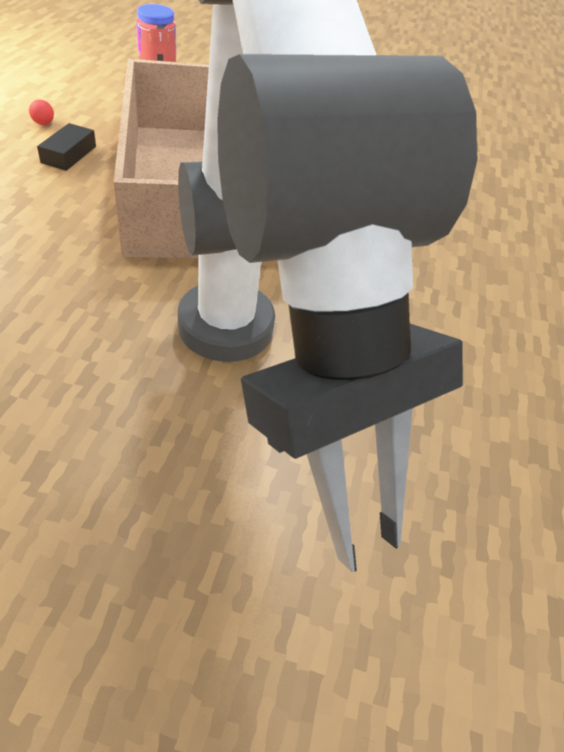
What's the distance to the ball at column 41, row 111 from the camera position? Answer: 102.9 cm
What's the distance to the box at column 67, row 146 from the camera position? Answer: 96.2 cm
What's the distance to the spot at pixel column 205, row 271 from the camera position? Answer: 66.7 cm
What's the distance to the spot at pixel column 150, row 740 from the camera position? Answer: 45.6 cm
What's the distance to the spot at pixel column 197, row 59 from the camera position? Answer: 133.8 cm
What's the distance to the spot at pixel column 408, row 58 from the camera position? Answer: 27.8 cm
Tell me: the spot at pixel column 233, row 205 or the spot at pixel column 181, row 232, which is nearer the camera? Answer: the spot at pixel column 233, row 205
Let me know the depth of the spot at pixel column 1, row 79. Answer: 115.9 cm
